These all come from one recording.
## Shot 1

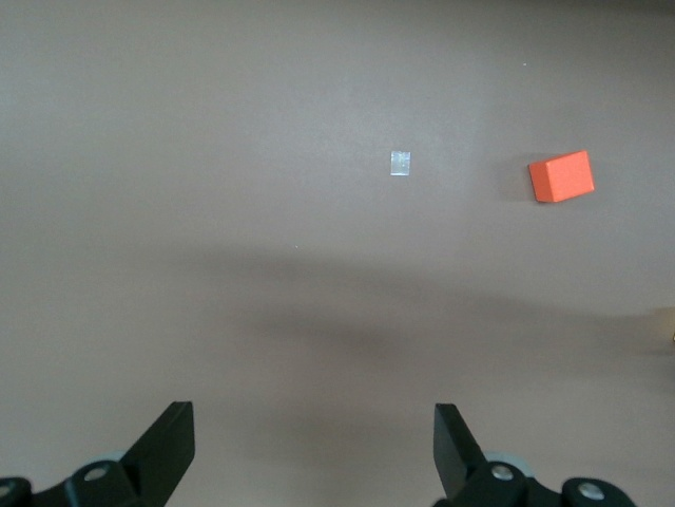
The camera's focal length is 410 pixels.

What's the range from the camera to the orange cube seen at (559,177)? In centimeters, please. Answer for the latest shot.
47.6 cm
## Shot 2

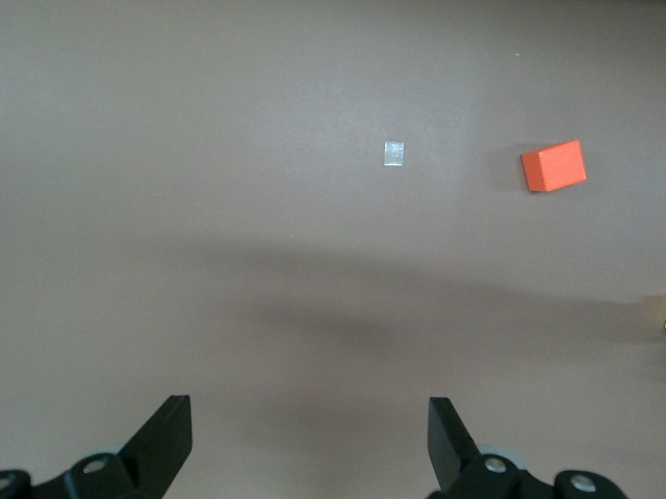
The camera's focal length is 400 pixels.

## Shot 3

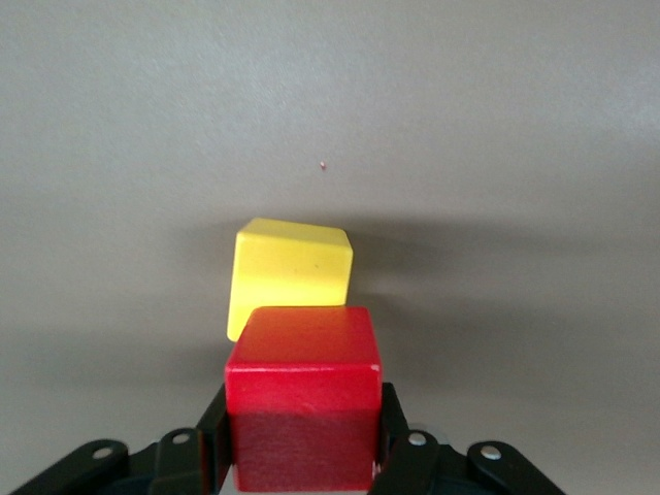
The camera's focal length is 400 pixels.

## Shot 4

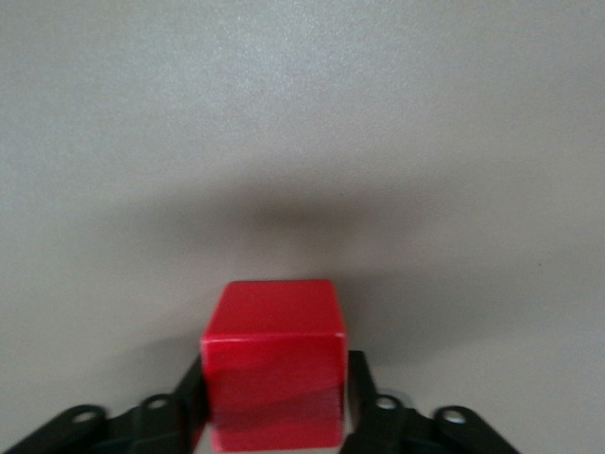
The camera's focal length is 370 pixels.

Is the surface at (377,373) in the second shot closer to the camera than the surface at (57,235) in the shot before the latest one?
no
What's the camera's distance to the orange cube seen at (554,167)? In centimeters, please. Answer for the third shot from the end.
47.3 cm
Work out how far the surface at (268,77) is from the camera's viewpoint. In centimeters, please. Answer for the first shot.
50.1 cm
